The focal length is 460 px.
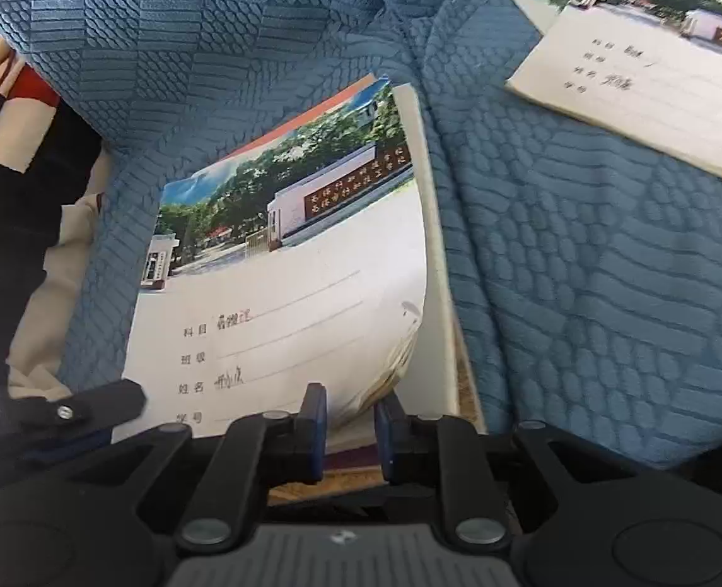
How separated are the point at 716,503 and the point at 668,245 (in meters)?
0.17

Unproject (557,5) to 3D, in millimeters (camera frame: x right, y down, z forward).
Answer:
(153, -218, 285)

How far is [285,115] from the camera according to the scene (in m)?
0.36

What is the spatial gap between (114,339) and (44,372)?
3.40 inches

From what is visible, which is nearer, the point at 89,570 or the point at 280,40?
the point at 89,570

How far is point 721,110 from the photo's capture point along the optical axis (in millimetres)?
192

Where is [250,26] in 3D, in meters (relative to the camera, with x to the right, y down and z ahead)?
(-0.105, -0.256, 0.387)

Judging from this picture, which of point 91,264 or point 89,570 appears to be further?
point 91,264

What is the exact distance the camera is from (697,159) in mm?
191

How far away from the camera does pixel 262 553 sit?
0.169ft

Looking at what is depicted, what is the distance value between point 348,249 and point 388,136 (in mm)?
68

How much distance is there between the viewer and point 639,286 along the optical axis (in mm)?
185

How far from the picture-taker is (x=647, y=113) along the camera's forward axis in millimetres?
215

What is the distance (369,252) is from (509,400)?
0.299 ft

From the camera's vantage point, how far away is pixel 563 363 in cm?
18.9

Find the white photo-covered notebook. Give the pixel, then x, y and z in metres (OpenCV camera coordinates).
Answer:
(287, 286), at (-0.035, -0.003, 0.220)

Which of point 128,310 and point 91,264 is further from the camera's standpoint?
point 91,264

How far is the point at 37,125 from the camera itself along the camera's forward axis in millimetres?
408
